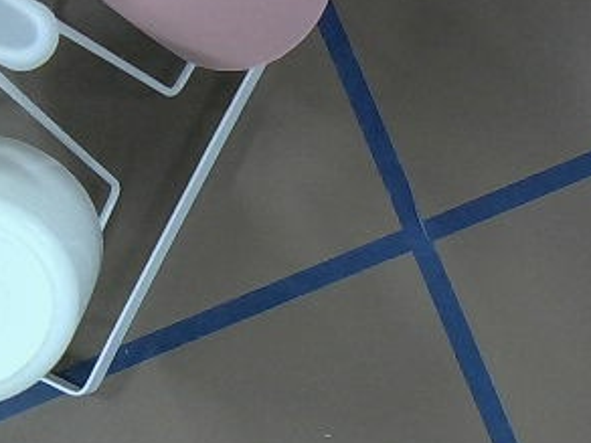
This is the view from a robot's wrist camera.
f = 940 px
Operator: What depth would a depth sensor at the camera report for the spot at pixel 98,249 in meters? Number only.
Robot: 0.325
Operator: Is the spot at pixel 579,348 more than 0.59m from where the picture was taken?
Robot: nope
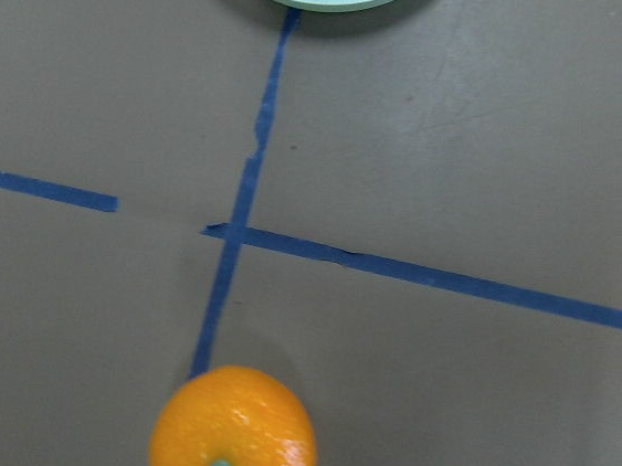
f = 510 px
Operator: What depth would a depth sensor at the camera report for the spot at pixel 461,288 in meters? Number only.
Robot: 0.278
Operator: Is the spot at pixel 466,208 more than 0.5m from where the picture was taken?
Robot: nope
